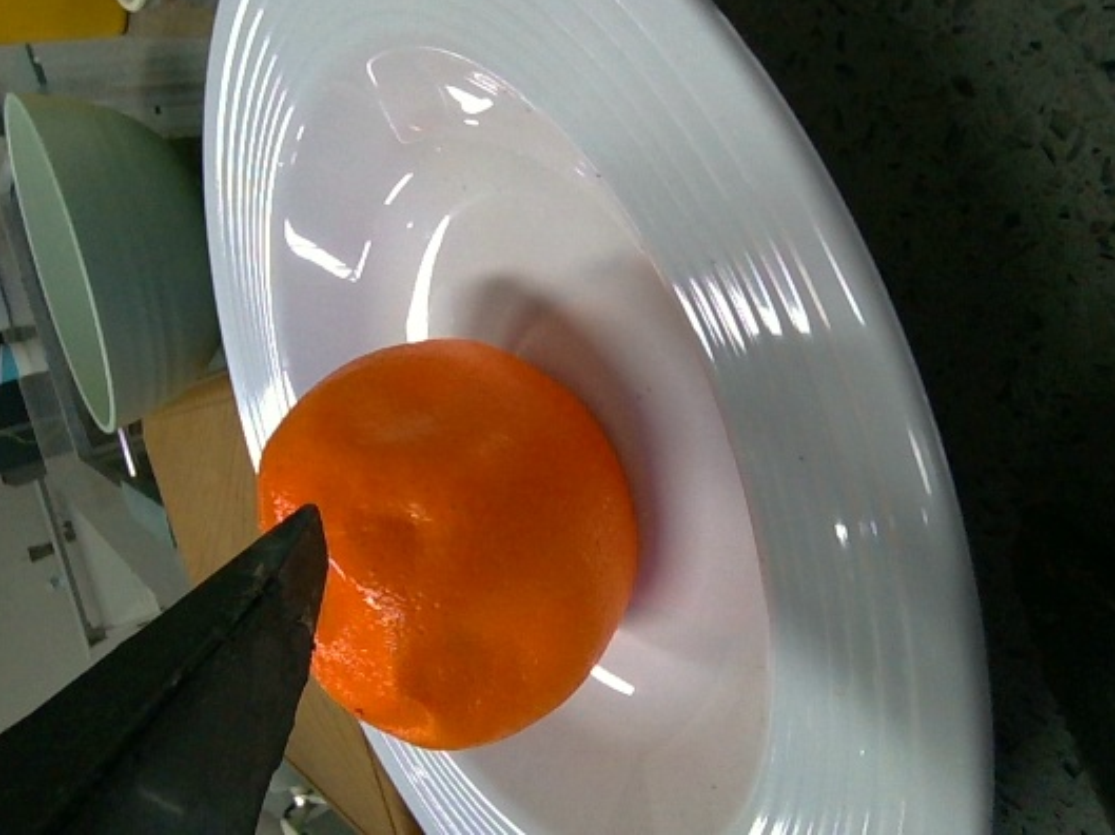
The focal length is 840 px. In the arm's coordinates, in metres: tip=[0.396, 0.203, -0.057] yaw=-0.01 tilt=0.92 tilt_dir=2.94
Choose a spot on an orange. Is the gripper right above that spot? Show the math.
Orange: pixel (468, 542)
Where the gripper would land: (848, 437)
Error right in the image ≈ -0.035 m
Error up in the image ≈ -0.020 m
Image right, in the arm's axes = (cos(yaw), sin(yaw)) = (cos(-0.01), sin(-0.01)) = (1.000, -0.010)
Image up, in the arm's axes = (-sin(yaw), cos(yaw)) = (0.010, 1.000)
Move = error right × image right + error up × image up = -0.035 × (1.000, -0.010) + (-0.020) × (0.010, 1.000) = (-0.035, -0.020) m
Goal = tip + move = (0.396, 0.203) + (-0.035, -0.020) = (0.361, 0.183) m
Distance to move = √((-0.035)² + (-0.020)²) = 0.040 m
Lined up (within 0.02 m)? 0.040 ≥ 0.02, so no
